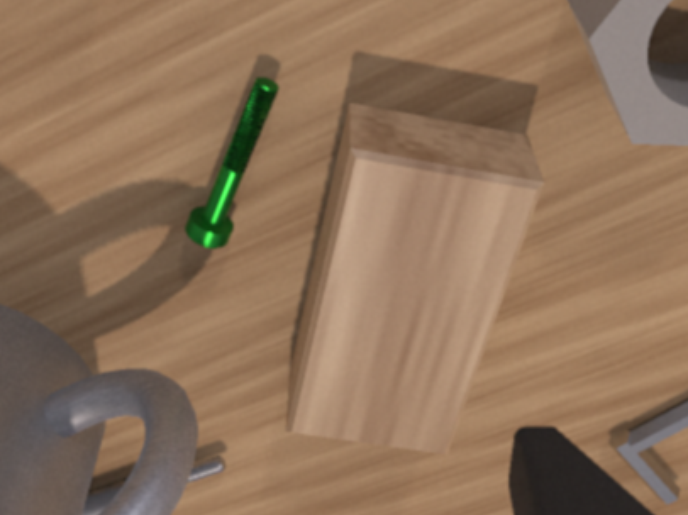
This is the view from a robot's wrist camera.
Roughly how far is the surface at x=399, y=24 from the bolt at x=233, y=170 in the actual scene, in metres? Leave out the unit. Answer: 0.043
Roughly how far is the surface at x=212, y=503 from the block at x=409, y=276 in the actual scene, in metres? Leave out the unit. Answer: 0.101
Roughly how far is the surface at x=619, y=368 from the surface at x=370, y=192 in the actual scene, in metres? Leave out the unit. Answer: 0.087
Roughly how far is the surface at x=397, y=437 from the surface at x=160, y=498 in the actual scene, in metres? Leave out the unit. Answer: 0.061
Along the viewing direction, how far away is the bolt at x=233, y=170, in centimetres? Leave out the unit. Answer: 19.5
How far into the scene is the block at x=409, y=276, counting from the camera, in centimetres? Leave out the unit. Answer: 19.1
